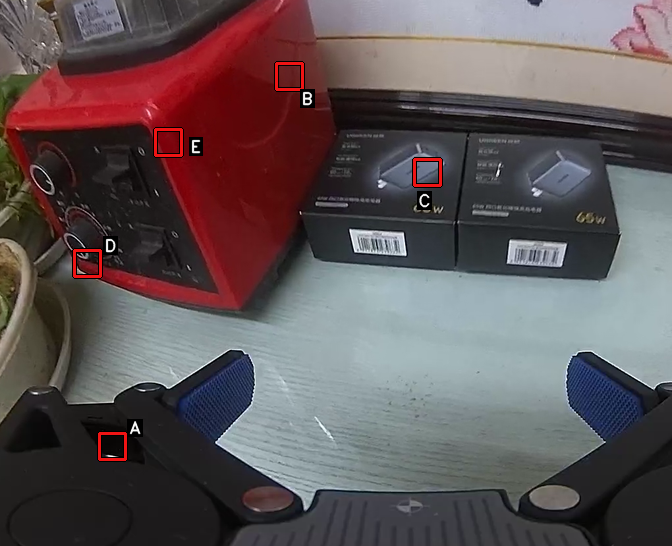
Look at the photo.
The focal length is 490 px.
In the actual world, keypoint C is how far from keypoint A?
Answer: About 27.4cm apart.
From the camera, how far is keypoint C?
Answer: The depth is 32.0cm.
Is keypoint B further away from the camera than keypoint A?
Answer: yes
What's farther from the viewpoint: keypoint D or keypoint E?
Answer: Keypoint D, by depth.
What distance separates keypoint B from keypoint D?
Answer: The distance is about 19.8cm.
